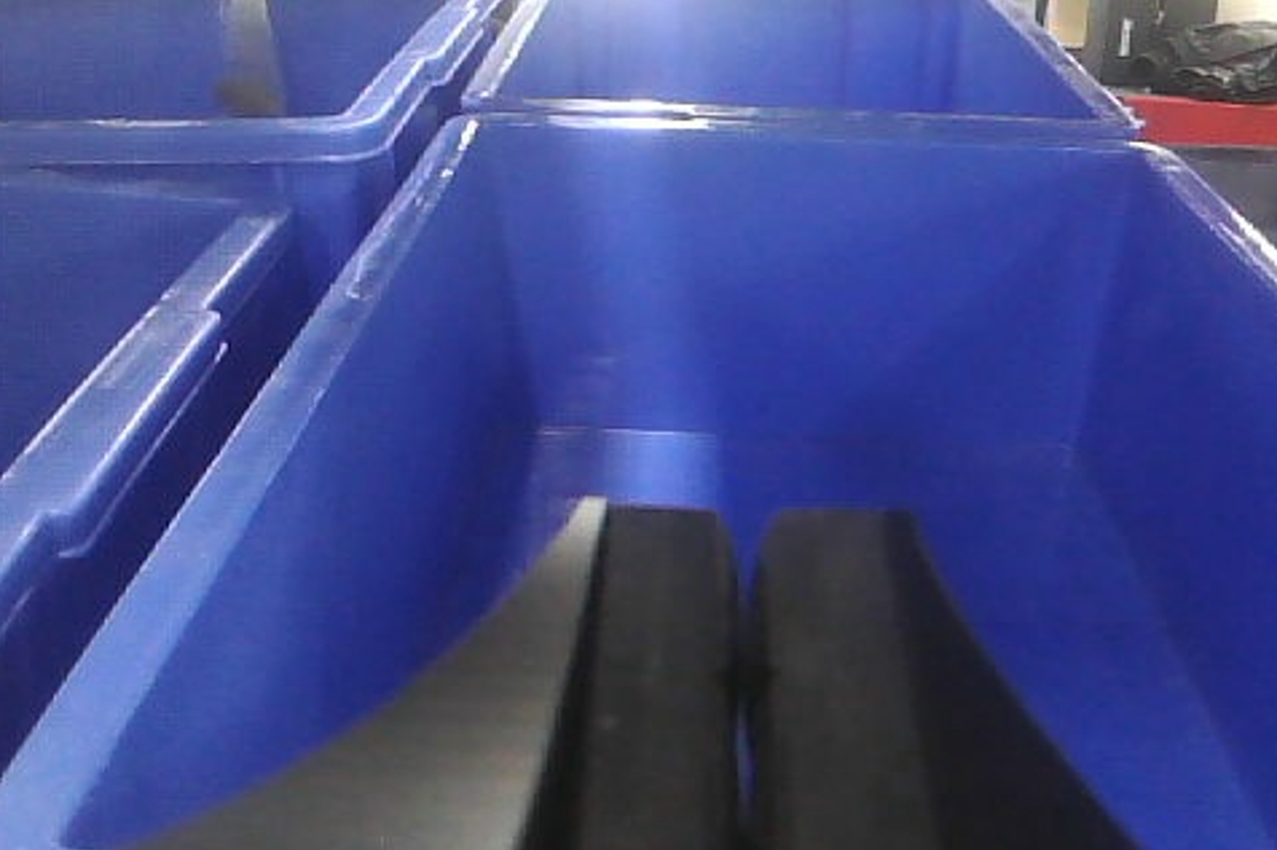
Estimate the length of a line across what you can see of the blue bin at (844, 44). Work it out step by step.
True size ≈ 33.6 cm
Endpoints: (508, 29), (1066, 55)
Apparent size = √((1066 − 508)² + (55 − 29)²) = 559 px
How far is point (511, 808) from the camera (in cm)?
7.0
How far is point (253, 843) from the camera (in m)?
0.065
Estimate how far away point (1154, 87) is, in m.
2.447
